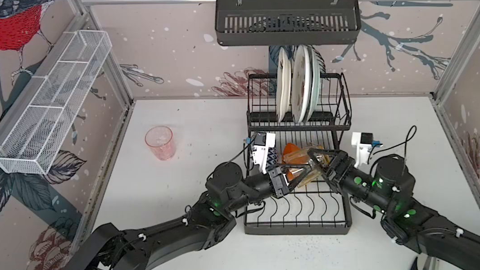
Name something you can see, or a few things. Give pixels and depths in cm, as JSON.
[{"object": "cream white plate", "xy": [283, 70], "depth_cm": 76.2}, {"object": "pink plastic cup", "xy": [161, 140], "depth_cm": 102.1}, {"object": "mint green plate", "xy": [309, 65], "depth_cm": 76.8}]
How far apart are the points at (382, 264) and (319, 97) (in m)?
0.463
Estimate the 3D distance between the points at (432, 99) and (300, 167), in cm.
79.8
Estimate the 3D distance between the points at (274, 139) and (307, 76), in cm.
16.7
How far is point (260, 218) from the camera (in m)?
0.907
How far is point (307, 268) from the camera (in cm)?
84.2
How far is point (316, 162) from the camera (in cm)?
72.2
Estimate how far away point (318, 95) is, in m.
0.797
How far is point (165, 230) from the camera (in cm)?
54.1
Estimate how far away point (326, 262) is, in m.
0.852
